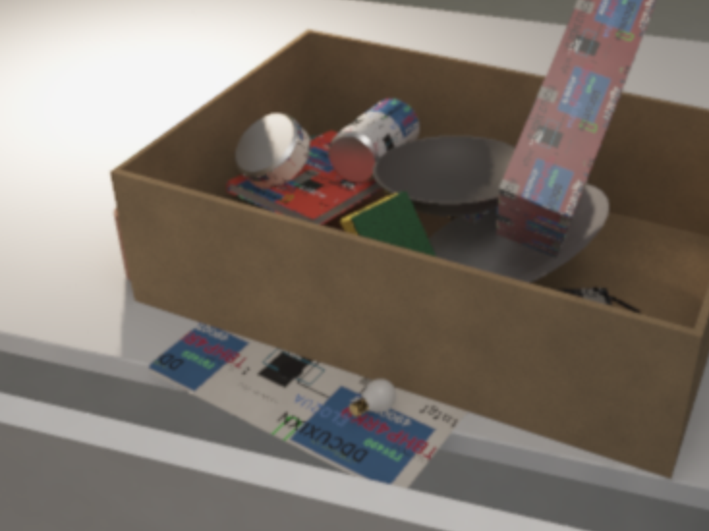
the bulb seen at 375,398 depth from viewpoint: 94.2 centimeters
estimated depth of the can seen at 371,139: 110.8 centimeters
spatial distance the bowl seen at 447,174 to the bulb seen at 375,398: 30.7 centimeters
